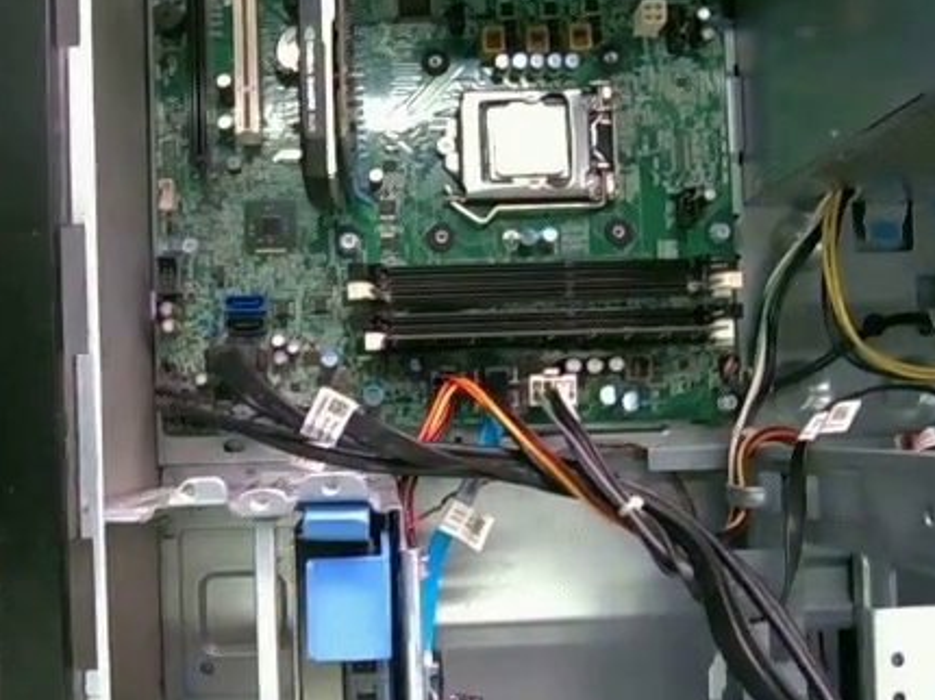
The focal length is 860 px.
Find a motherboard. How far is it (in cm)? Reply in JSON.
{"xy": [440, 103], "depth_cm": 36.5}
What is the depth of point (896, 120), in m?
0.27
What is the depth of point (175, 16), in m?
0.36
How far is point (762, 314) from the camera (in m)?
0.36
